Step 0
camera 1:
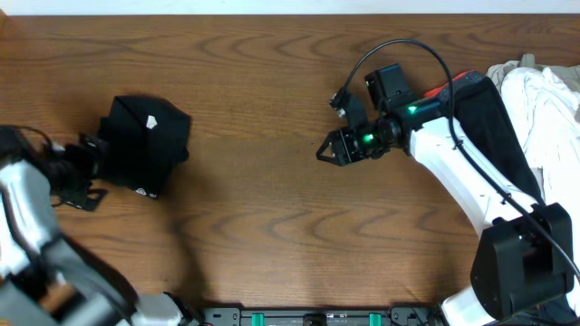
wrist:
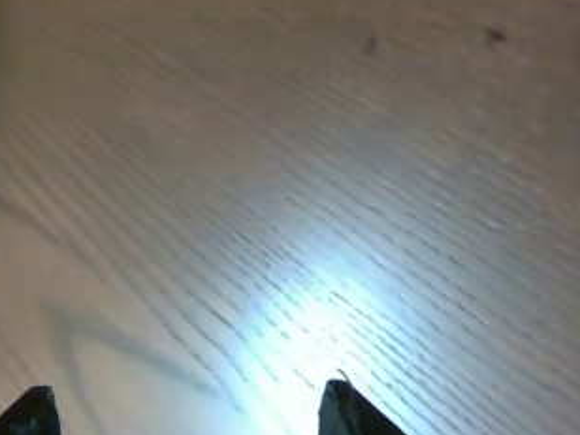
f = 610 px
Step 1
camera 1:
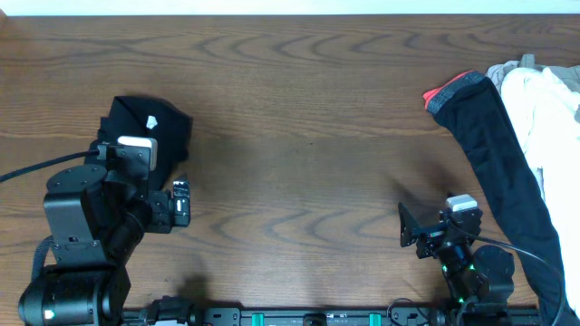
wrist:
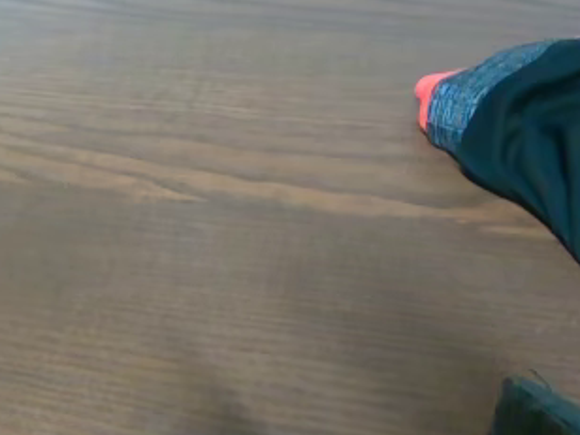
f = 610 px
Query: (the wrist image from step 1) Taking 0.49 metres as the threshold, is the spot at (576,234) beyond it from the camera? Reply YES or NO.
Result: NO
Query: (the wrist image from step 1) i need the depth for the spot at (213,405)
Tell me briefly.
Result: 0.244 metres, roughly.
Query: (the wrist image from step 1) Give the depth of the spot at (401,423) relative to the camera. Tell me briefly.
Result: It's 0.245 metres away.
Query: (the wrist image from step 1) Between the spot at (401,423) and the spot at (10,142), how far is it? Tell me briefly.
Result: Around 0.271 metres.
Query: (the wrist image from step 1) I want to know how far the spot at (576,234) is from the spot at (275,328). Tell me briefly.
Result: It's about 0.148 metres.
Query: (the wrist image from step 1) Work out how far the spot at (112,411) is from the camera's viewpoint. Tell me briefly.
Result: Close to 0.238 metres.
